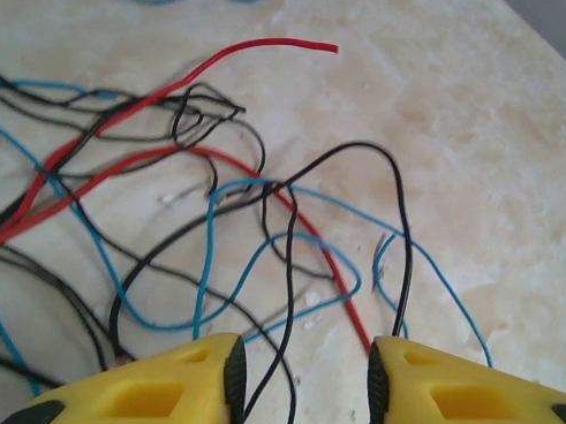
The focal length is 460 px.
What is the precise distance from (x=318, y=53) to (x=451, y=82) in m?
0.115

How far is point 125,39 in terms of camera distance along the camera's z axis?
221mm

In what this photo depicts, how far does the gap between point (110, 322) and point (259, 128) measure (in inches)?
4.62

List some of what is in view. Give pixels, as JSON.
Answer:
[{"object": "black strand", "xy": [288, 328]}]

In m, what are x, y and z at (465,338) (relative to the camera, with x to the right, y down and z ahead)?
(0.089, 0.062, 0.220)

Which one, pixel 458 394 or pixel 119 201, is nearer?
pixel 458 394

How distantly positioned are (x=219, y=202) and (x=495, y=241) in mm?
167

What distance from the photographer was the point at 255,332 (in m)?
0.180

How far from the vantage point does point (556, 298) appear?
262 millimetres

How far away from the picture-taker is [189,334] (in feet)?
0.556

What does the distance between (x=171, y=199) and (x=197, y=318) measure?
0.168 ft

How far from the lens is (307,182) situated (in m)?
0.226

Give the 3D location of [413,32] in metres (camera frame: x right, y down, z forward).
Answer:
(0.101, -0.139, 0.342)

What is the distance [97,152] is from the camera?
0.188 metres

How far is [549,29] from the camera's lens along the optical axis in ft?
1.654

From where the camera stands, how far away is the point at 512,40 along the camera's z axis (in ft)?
1.348

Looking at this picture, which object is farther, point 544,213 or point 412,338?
point 544,213

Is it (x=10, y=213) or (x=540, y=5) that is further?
(x=540, y=5)
